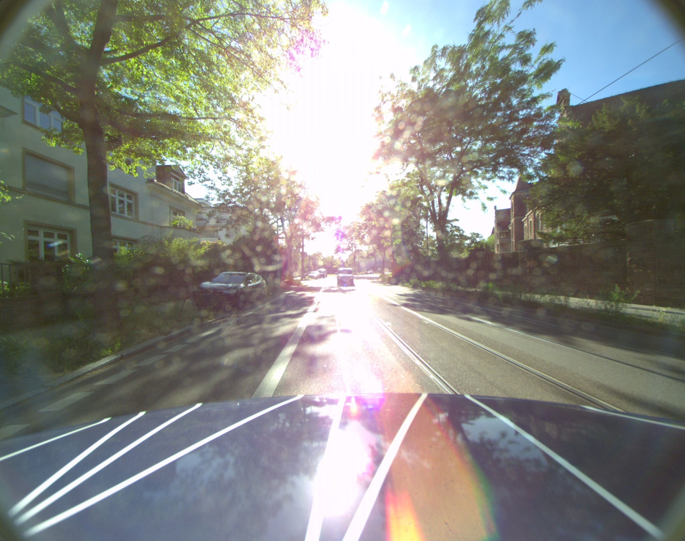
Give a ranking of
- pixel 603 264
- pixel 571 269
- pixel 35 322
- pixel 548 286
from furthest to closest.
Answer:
1. pixel 548 286
2. pixel 571 269
3. pixel 603 264
4. pixel 35 322

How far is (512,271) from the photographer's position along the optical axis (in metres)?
14.0

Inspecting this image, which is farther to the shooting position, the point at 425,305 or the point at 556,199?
the point at 556,199

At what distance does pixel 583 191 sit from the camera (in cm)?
1430

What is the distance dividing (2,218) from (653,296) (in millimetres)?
24012

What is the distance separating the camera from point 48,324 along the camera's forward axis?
6955mm

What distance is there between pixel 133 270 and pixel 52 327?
3410 millimetres

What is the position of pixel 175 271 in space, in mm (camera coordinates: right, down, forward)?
(-9469, -114, 13533)

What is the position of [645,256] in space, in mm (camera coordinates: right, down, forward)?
(9898, -550, 7890)

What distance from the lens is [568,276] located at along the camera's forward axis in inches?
419

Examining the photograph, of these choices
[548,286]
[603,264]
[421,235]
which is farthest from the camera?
[421,235]

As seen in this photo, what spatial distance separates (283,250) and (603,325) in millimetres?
32749

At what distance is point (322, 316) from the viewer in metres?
8.82

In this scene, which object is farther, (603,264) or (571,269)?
(571,269)

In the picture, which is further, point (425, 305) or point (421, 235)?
point (421, 235)

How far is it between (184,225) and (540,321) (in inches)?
923

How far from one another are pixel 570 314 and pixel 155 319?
12504mm

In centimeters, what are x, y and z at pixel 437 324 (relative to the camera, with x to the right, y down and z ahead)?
(286, 155, 733)

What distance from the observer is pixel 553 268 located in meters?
11.3

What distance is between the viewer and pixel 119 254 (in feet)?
44.6

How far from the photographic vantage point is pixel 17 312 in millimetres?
6278

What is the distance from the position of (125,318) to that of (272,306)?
20.6ft

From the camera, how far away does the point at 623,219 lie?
13.1 m
